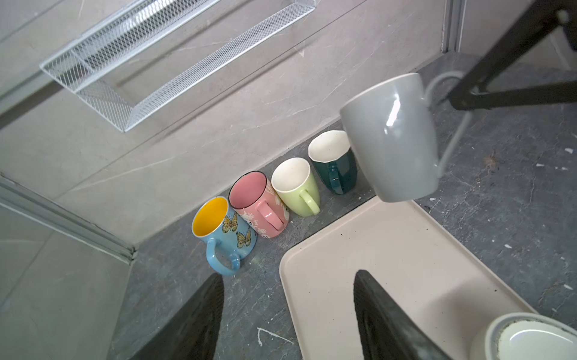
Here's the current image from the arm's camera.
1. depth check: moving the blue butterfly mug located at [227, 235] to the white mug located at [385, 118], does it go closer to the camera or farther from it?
closer
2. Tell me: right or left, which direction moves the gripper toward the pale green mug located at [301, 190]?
right
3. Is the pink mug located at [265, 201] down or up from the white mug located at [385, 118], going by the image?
down
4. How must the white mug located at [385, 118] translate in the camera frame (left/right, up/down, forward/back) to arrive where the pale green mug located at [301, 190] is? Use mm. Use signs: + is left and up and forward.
[60, -75, 192]
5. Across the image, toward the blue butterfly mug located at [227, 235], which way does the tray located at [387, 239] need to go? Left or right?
left
